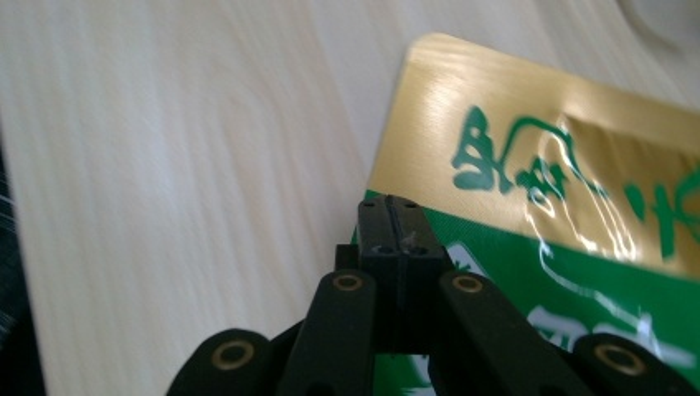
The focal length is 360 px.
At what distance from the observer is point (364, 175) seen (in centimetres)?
12.0

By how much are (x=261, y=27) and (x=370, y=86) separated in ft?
0.15

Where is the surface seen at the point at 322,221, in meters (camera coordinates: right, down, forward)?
(-0.009, 0.008, 0.117)

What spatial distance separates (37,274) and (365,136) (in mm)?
112

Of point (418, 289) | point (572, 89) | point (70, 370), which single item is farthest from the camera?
point (572, 89)

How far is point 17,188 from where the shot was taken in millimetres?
114

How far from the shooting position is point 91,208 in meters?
0.11

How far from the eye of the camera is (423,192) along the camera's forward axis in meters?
0.11

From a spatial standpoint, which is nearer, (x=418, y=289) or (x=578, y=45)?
(x=418, y=289)

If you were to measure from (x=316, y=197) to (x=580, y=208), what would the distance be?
3.15 inches

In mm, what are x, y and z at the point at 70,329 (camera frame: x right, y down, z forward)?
(-84, 40, 107)

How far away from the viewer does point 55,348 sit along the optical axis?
0.11m

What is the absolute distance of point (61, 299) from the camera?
0.11 m

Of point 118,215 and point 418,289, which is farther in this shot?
point 118,215

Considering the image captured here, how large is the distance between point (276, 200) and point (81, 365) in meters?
0.07

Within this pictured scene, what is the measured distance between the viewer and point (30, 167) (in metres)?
0.12

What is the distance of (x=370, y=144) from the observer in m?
0.12

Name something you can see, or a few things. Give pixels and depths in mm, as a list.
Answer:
- bag [529, 205]: 113 mm
